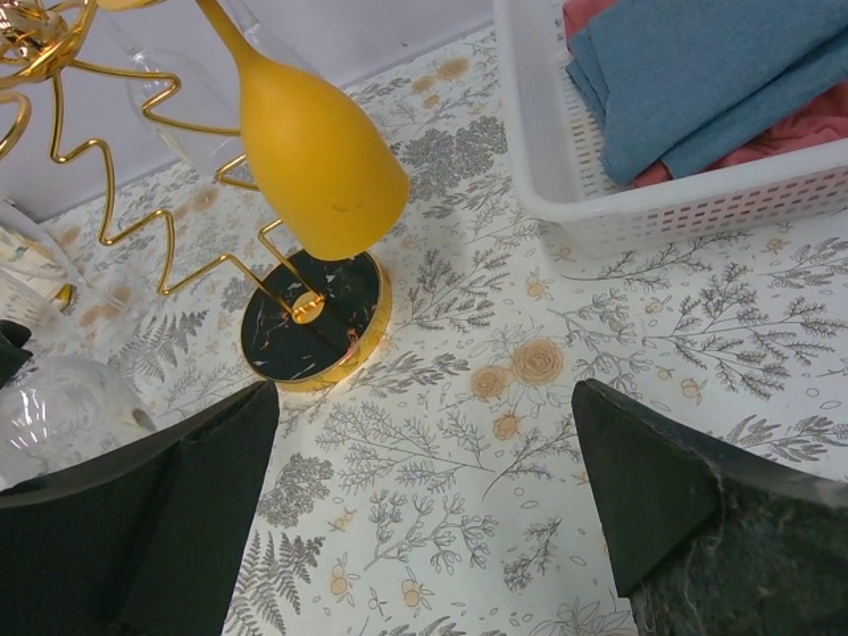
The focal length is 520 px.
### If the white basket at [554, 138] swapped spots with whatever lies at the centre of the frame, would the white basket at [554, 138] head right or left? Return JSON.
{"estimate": "left"}

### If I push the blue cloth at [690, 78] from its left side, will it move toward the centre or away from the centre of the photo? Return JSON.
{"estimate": "away from the centre"}

